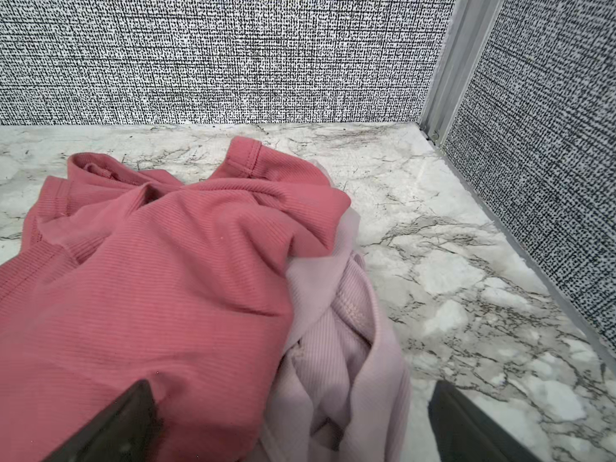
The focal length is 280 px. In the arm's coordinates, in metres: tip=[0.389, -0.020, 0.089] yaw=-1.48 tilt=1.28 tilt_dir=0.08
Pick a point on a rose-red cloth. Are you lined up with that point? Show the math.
Rose-red cloth: at (142, 284)
Spot straight below the gripper: (290, 421)
Offset right in the picture ~ -0.061 m
Offset up in the picture ~ 0.038 m
Picture right, in the arm's axes = (cos(yaw), sin(yaw)) = (cos(-1.48), sin(-1.48)) = (0.091, -0.996)
Picture up, in the arm's axes = (-sin(yaw), cos(yaw)) = (0.996, 0.091)
Move = offset right * picture right + offset up * picture up = -0.061 * (0.091, -0.996) + 0.038 * (0.996, 0.091) = (0.032, 0.064) m
New position = tip + move = (0.389, -0.020) + (0.032, 0.064) = (0.421, 0.044) m
Distance to move = sqrt(0.032**2 + 0.064**2) = 0.072 m
Lined up (within 0.02 m)? 0.072 >= 0.02, so no
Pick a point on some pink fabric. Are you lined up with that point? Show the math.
Pink fabric: at (326, 451)
Spot straight below the gripper: (290, 421)
Offset right in the picture ~ 0.017 m
Offset up in the picture ~ -0.006 m
Picture right, in the arm's axes = (cos(yaw), sin(yaw)) = (cos(-1.48), sin(-1.48)) = (0.091, -0.996)
Picture up, in the arm's axes = (-sin(yaw), cos(yaw)) = (0.996, 0.091)
Move = offset right * picture right + offset up * picture up = 0.017 * (0.091, -0.996) + (-0.006) * (0.996, 0.091) = (-0.004, -0.017) m
New position = tip + move = (0.389, -0.020) + (-0.004, -0.017) = (0.385, -0.037) m
Distance to move = sqrt((-0.004)**2 + (-0.017)**2) = 0.017 m
Lined up (within 0.02 m)? 0.017 < 0.02, so yes
